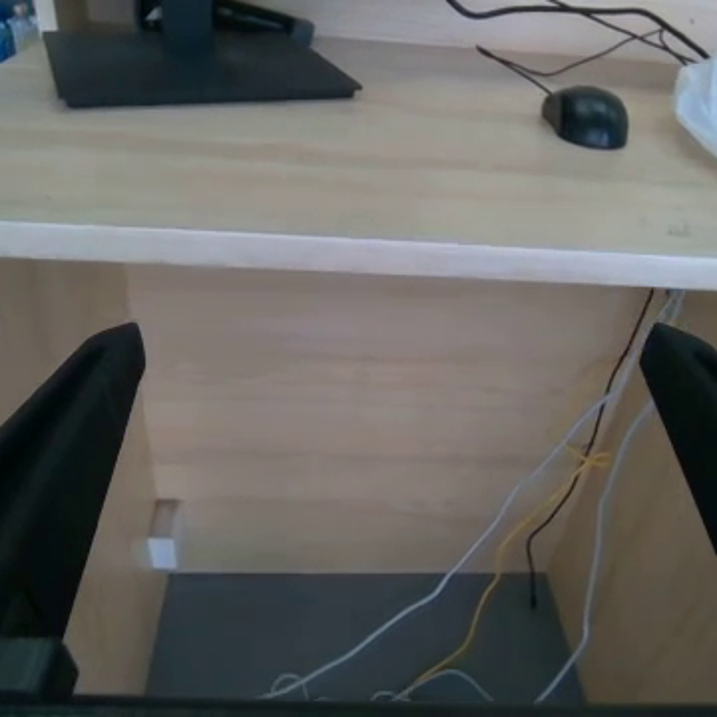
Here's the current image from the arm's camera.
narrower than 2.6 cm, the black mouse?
no
